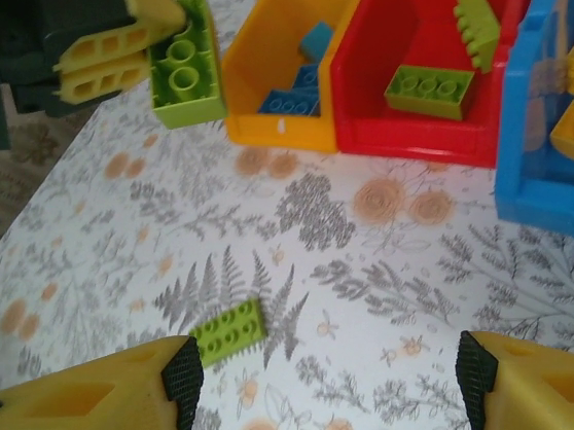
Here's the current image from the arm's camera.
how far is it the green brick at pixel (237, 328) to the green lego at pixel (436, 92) around 23.7 centimetres
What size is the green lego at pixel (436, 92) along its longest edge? around 6.7 centimetres
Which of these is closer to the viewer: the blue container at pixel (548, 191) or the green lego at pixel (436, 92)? the blue container
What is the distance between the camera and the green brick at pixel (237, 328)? around 30.1 centimetres
